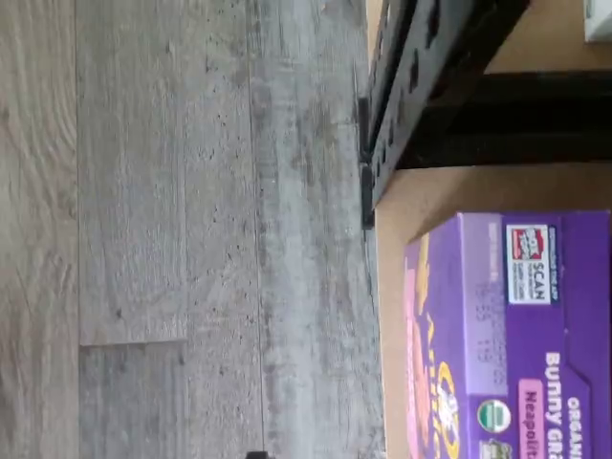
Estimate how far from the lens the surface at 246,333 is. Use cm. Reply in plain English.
Its depth is about 45.4 centimeters.
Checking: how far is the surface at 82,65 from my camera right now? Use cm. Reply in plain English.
Close to 47.8 centimeters.
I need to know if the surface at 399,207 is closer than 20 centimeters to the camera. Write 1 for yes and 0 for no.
0
